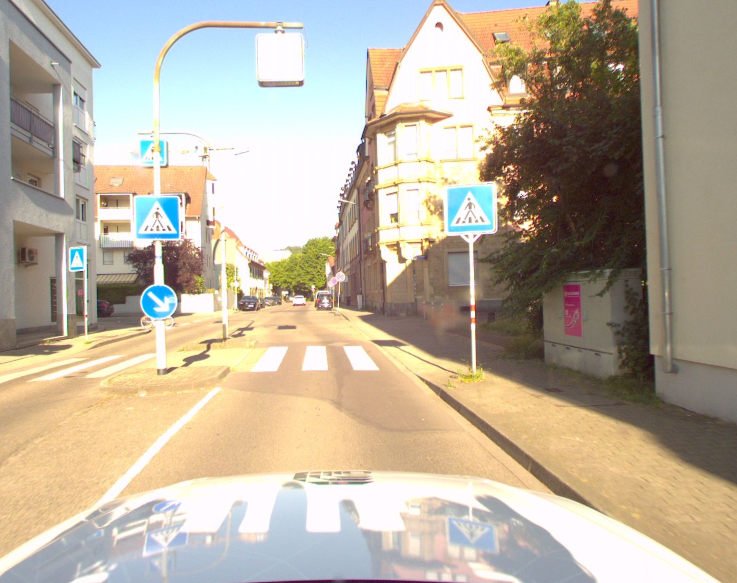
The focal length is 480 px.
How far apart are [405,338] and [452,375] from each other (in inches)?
267

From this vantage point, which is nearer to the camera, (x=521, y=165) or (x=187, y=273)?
(x=521, y=165)

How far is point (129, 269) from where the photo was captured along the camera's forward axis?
149ft

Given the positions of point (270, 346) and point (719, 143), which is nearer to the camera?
point (719, 143)

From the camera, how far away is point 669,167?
231 inches

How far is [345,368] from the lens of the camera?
9.50 meters

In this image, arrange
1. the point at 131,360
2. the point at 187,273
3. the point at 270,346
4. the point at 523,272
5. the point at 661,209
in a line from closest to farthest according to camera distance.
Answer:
the point at 661,209, the point at 523,272, the point at 131,360, the point at 270,346, the point at 187,273

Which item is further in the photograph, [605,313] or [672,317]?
[605,313]

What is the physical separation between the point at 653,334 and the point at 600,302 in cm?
132

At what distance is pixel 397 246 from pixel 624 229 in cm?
1895

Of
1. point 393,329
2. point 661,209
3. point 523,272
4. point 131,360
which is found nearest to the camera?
point 661,209

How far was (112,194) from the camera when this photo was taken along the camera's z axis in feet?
144

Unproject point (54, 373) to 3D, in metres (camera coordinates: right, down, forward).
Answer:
(-7.15, 1.83, 10.24)

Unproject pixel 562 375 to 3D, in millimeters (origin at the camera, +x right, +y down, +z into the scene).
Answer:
(3014, 1309, 7864)

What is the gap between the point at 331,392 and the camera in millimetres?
7350

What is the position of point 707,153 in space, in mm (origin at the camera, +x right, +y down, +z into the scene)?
(3512, -1432, 5360)

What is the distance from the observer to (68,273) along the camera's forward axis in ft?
56.2

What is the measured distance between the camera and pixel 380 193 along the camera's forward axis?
26821 millimetres

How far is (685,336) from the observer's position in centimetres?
575

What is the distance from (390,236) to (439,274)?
334cm

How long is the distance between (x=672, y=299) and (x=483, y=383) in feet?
8.78

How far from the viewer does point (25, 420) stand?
5786 millimetres

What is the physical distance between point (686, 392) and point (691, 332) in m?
0.70
